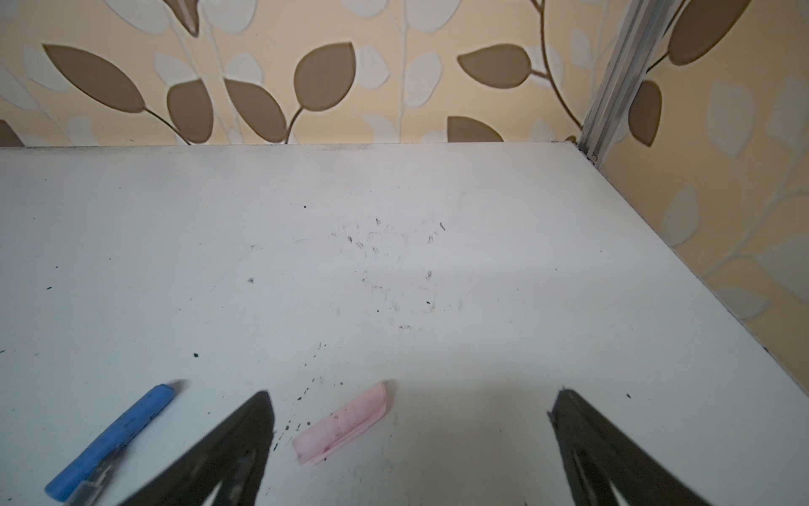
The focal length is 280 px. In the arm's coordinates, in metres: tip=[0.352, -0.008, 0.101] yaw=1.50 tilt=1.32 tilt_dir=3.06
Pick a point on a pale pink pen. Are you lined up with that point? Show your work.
Pale pink pen: pixel (360, 413)
Spot straight below the gripper: (408, 480)
Gap right in the picture ≈ -0.029 m
Gap up in the picture ≈ 0.031 m
Picture right, in the arm's axes = (cos(yaw), sin(yaw)) = (cos(1.50), sin(1.50)) = (0.071, 0.997)
Picture up, in the arm's axes = (-sin(yaw), cos(yaw)) = (-0.997, 0.071)
Move = gap right * picture right + gap up * picture up = -0.029 * (0.071, 0.997) + 0.031 * (-0.997, 0.071) = (-0.033, -0.027) m
Goal = tip + move = (0.352, -0.008) + (-0.033, -0.027) = (0.319, -0.035) m
Length of the move = sqrt((-0.033)^2 + (-0.027)^2) = 0.043 m
Lined up (within 0.02 m)? 0.043 >= 0.02, so no
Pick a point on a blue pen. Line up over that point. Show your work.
Blue pen: pixel (144, 410)
Spot straight below the gripper: (408, 480)
Gap right in the picture ≈ -0.160 m
Gap up in the picture ≈ 0.032 m
Picture right, in the arm's axes = (cos(yaw), sin(yaw)) = (cos(1.50), sin(1.50)) = (0.071, 0.997)
Picture up, in the arm's axes = (-sin(yaw), cos(yaw)) = (-0.997, 0.071)
Move = gap right * picture right + gap up * picture up = -0.160 * (0.071, 0.997) + 0.032 * (-0.997, 0.071) = (-0.043, -0.157) m
Goal = tip + move = (0.352, -0.008) + (-0.043, -0.157) = (0.309, -0.165) m
Length of the move = sqrt((-0.043)^2 + (-0.157)^2) = 0.163 m
Lined up to begin with (within 0.02 m)? 0.163 >= 0.02, so no
